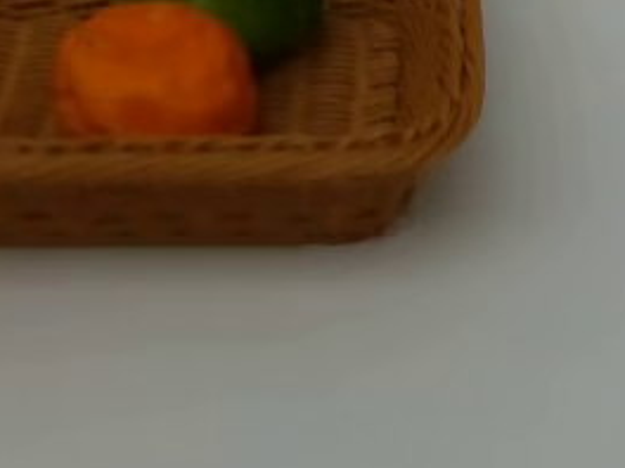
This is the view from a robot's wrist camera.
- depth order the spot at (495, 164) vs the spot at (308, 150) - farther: the spot at (495, 164)
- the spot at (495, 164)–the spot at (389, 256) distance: 7cm
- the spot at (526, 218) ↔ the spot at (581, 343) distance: 7cm
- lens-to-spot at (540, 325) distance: 53cm
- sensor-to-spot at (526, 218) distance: 57cm
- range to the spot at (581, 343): 52cm
